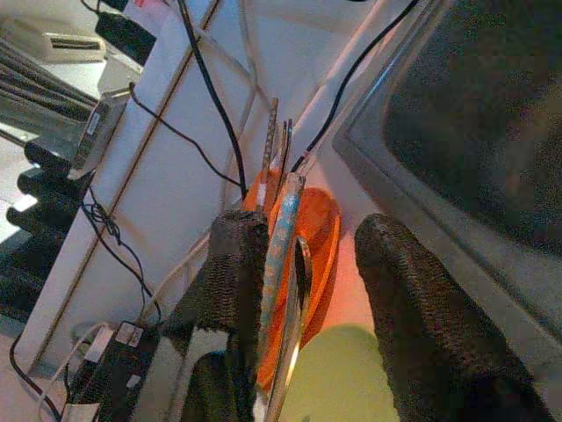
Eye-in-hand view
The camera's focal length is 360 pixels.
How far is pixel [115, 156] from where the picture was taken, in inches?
about 18.2 in
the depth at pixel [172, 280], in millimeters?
about 553 mm
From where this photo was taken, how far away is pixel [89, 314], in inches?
about 23.1 in
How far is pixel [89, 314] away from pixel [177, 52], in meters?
about 0.448 m
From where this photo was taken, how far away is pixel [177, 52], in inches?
about 16.4 in
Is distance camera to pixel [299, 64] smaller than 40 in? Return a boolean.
true
